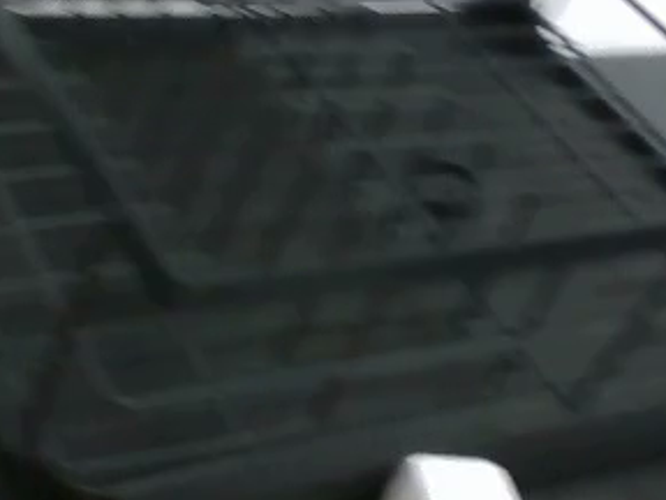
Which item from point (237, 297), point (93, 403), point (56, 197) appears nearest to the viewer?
point (237, 297)

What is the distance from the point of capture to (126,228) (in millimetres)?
391

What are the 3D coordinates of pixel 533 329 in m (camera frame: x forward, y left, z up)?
(0.643, -0.090, -0.036)

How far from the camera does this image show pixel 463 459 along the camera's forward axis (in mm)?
547

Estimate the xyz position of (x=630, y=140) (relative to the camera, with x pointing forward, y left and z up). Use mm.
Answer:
(831, -169, 62)

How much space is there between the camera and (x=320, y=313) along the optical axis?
1.950 feet

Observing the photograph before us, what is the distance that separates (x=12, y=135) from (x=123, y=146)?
0.053 metres

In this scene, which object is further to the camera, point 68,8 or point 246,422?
point 68,8

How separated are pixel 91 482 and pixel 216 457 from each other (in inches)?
2.49

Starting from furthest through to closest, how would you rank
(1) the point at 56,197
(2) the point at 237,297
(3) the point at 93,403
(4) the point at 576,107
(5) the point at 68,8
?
(4) the point at 576,107, (5) the point at 68,8, (1) the point at 56,197, (3) the point at 93,403, (2) the point at 237,297

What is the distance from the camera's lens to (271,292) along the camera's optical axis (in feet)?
1.263

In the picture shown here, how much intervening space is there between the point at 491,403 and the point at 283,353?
91 millimetres

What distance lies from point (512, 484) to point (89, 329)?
178 mm

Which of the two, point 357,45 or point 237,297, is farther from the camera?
point 357,45

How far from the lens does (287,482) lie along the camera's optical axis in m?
0.492

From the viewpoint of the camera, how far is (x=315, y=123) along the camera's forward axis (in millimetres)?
714

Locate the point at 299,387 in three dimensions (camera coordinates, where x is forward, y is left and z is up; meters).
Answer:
(0.551, 0.013, -0.054)

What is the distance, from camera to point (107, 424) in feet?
1.617

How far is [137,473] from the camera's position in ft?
1.531

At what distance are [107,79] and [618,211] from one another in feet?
0.909

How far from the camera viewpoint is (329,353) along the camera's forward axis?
1.886 ft

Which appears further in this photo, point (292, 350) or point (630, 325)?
point (630, 325)

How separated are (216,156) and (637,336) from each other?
0.692 ft
